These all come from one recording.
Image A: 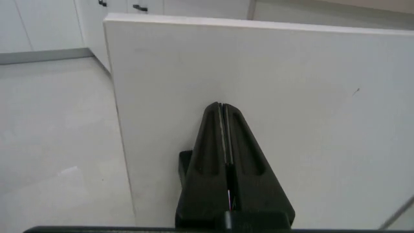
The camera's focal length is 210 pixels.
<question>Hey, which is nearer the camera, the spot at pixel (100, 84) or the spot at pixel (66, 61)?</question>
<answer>The spot at pixel (100, 84)</answer>
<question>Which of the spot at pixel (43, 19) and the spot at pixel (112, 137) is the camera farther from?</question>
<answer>The spot at pixel (43, 19)</answer>
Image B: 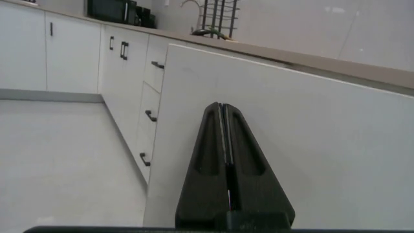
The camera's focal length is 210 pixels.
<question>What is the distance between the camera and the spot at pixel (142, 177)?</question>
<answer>1.3m</answer>
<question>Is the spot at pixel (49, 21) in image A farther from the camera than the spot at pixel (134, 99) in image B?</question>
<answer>Yes</answer>
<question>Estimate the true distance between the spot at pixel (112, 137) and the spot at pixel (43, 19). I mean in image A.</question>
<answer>1.3m</answer>
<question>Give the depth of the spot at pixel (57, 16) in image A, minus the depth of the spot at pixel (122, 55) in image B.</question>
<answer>0.4m</answer>
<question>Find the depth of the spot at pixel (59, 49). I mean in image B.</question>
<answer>1.8m</answer>
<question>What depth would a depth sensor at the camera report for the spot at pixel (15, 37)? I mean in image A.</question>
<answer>1.7m</answer>
